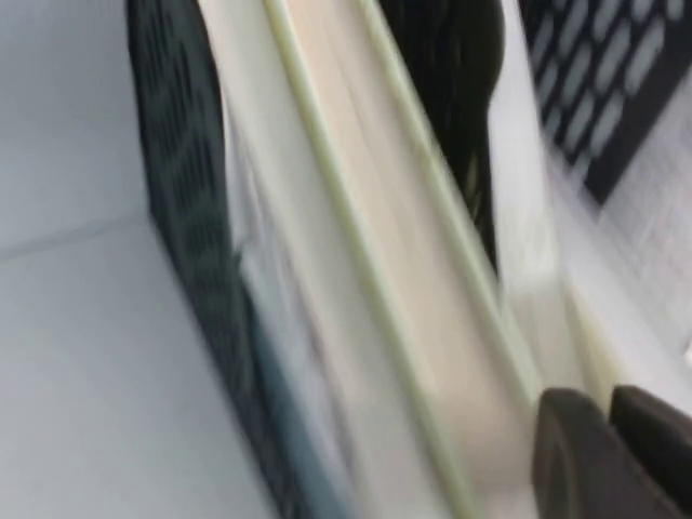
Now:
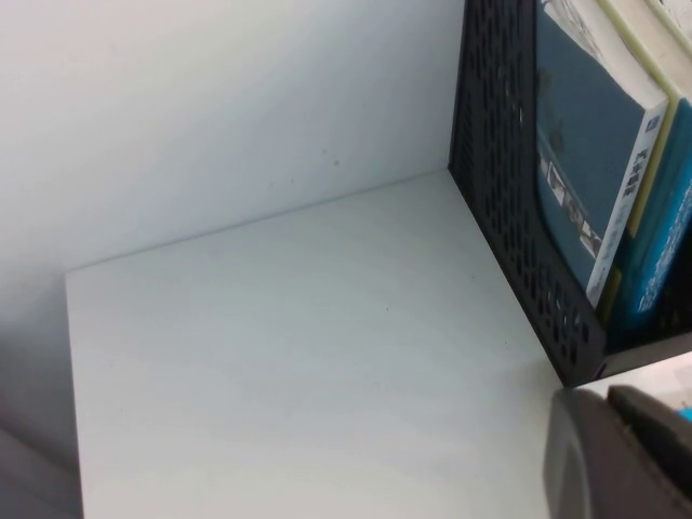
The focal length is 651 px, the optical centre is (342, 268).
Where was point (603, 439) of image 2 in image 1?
on the gripper
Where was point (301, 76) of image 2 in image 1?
out of view
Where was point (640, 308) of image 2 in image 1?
out of view
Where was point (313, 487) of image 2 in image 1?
out of view
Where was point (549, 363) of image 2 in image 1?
out of view
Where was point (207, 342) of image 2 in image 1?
out of view
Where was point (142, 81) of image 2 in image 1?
out of view
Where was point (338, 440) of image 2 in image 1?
out of view
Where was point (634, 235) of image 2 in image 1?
out of view
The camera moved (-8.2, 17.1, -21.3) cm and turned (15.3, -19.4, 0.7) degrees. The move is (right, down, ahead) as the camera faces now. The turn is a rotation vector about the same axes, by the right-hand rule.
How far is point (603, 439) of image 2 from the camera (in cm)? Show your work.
In image 1: it moves with the camera, so can't triangulate
Depth by eye ≈ 9.0 cm
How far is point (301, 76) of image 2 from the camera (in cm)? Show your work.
In image 1: out of view, so can't triangulate
Depth by eye ≈ 52.8 cm
